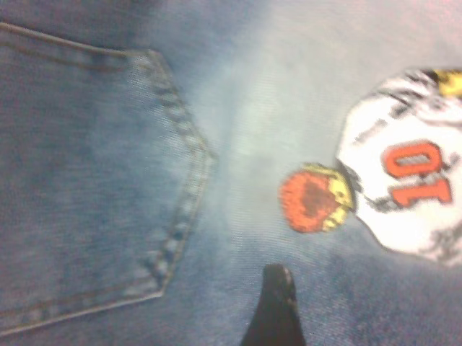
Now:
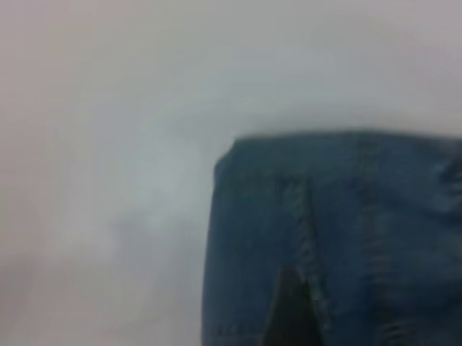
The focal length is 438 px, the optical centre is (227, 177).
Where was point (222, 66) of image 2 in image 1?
out of view
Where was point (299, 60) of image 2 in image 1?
out of view
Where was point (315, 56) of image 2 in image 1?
out of view
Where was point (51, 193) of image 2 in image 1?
out of view
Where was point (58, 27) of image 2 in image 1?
out of view
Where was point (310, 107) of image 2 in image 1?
out of view
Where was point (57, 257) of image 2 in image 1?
out of view
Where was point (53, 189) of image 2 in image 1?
out of view
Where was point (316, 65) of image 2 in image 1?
out of view
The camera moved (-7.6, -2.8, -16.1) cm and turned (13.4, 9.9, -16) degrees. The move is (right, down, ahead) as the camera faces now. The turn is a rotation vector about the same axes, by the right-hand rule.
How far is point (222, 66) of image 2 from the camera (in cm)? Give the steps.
Same point in image 1: out of view, so can't triangulate
Estimated depth: about 45.6 cm
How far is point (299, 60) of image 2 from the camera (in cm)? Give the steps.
Same point in image 1: out of view, so can't triangulate
Estimated depth: about 43.3 cm
